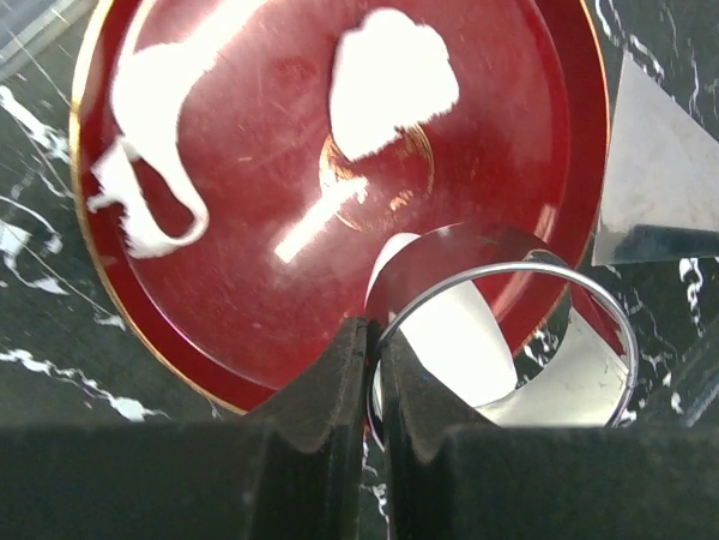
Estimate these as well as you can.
Q: Judging from the image, how far is the dough near (x=391, y=77) from the surface at (x=571, y=256)?
A: 17.0 centimeters
Q: Judging from the image, how far is the surface at (x=192, y=197) from the surface at (x=227, y=311)?
A: 6.5 centimeters
Q: Judging from the image, how far is the surface at (x=304, y=391) from the surface at (x=203, y=325)?
A: 20.3 centimeters
